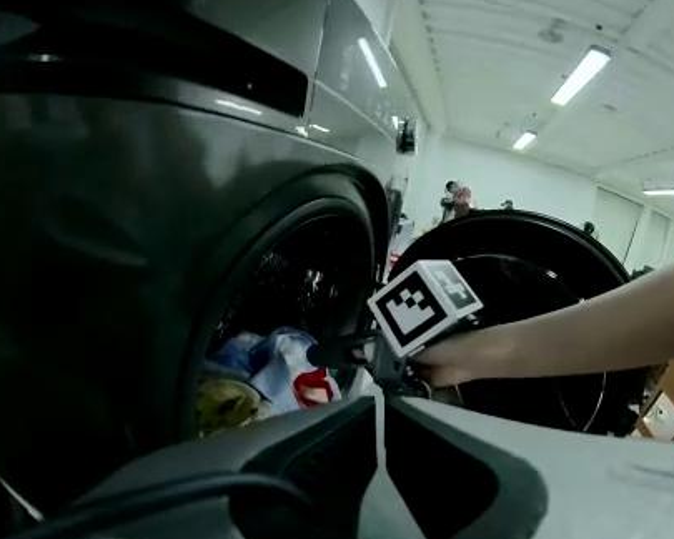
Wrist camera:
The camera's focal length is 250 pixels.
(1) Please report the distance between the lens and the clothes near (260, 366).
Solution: About 0.42 metres
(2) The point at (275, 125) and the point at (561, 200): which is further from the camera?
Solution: The point at (561, 200)
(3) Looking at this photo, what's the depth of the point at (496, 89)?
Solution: About 2.68 metres
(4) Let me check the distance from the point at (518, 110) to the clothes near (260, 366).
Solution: About 4.77 metres
